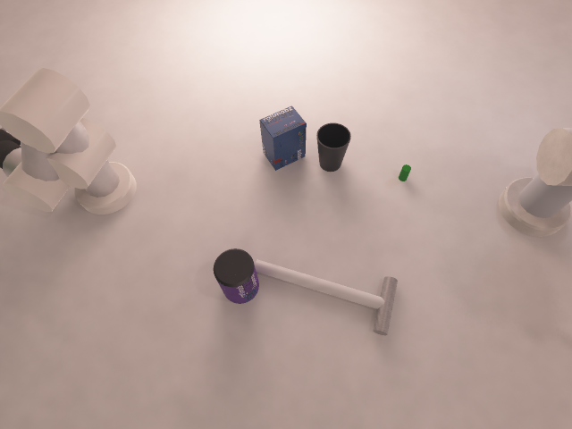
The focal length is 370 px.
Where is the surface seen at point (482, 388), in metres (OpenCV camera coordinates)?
(0.348, 0.308, 0.656)

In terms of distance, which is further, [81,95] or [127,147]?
[127,147]

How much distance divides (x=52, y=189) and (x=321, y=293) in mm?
588

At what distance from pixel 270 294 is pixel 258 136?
0.42 m

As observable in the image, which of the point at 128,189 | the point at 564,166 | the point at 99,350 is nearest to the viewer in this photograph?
the point at 564,166

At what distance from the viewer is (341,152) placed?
2.719 feet

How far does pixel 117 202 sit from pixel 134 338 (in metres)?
0.30

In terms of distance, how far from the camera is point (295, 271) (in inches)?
29.64

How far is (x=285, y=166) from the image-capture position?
91.0 cm

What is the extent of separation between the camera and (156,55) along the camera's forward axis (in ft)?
3.71

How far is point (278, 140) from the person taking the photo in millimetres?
818

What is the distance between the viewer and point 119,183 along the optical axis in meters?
0.85

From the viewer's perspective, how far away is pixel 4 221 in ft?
2.79

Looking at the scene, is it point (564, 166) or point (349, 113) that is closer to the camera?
point (564, 166)

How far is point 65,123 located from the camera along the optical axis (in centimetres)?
64.8

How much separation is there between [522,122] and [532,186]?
0.29 m

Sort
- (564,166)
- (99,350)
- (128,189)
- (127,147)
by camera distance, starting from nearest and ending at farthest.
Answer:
(564,166), (99,350), (128,189), (127,147)

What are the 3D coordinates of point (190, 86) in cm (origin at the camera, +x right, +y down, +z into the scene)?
(-27.3, -36.8, 106.1)

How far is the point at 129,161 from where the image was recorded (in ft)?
3.05

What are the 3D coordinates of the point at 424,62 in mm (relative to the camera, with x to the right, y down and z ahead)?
(406, -448, 1088)

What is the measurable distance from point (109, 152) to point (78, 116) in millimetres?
115

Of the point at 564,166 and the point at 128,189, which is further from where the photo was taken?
the point at 128,189

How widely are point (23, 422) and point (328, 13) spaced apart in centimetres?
131.5
